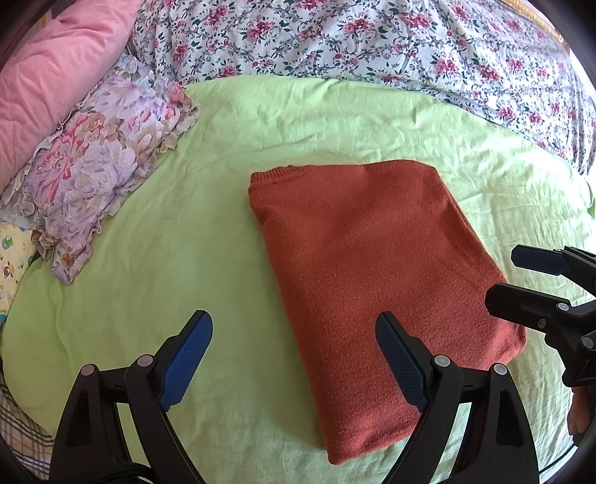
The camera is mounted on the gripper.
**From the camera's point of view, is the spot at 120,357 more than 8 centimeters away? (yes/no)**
Yes.

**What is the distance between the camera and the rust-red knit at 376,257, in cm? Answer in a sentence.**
From the lens, the rust-red knit at 376,257 is about 19.8 centimeters away.

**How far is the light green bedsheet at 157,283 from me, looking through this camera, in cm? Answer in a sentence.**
Looking through the camera, the light green bedsheet at 157,283 is about 23.5 centimeters away.

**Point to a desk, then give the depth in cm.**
I can't find the desk in this picture.

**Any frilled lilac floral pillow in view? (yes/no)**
Yes.

